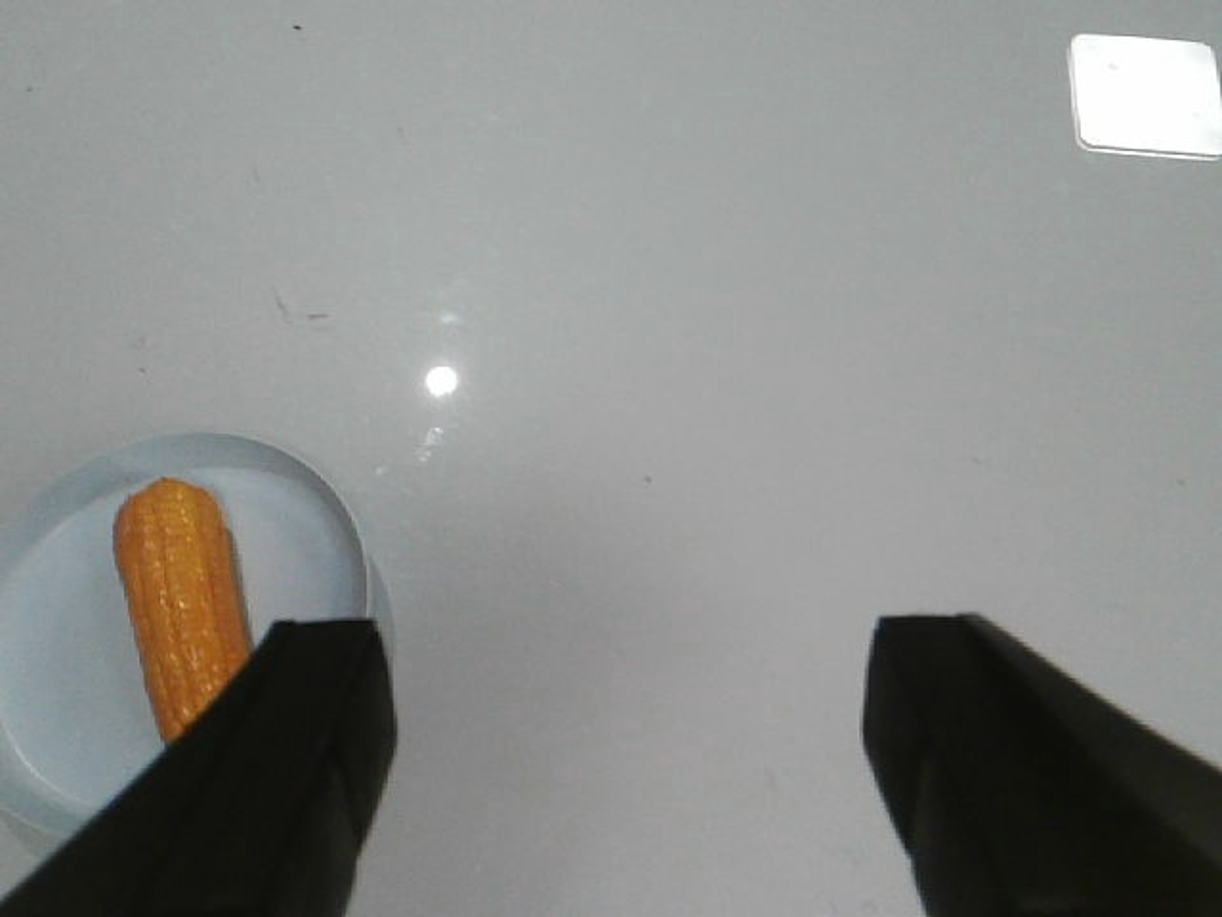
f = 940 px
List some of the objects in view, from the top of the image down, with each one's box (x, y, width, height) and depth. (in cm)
1. white square plate: [1069, 34, 153, 125]; 57.4 cm
2. light blue plate: [0, 434, 390, 405]; 41.6 cm
3. orange corn cob: [115, 478, 135, 263]; 40.9 cm

